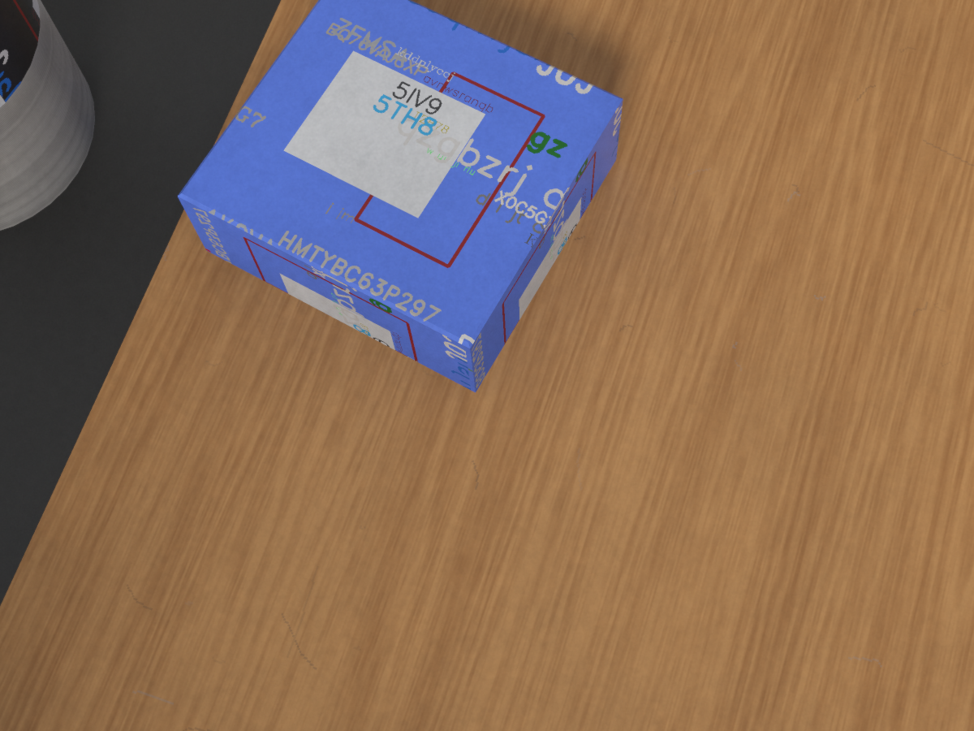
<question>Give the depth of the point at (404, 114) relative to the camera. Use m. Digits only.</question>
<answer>0.298</answer>
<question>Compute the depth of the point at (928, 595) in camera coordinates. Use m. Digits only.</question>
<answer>0.285</answer>
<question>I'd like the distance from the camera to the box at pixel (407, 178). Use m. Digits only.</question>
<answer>0.292</answer>
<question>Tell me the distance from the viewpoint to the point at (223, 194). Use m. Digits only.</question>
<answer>0.292</answer>
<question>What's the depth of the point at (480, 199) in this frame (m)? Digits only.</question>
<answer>0.290</answer>
